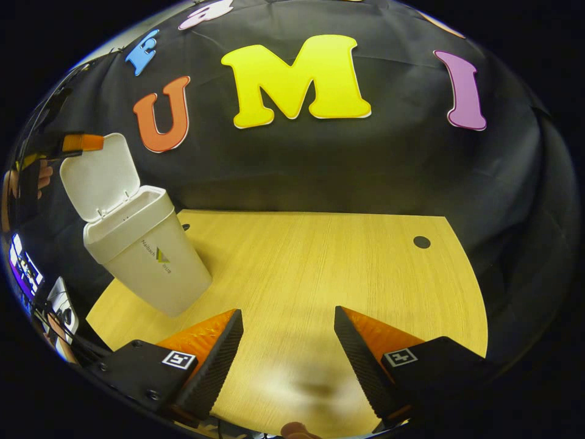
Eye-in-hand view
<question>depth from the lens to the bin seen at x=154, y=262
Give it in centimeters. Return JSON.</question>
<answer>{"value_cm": 30.8}</answer>
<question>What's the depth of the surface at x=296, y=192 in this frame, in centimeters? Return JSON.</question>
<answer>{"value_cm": 59.9}</answer>
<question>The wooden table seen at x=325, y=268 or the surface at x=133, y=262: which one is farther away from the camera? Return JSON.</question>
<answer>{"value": "wooden table seen at x=325, y=268"}</answer>
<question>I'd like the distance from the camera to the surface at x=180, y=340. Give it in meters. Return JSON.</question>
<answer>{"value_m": 0.082}</answer>
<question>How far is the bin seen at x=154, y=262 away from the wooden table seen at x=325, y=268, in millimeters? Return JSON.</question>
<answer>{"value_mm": 387}</answer>
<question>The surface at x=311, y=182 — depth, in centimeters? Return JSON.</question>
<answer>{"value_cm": 56.5}</answer>
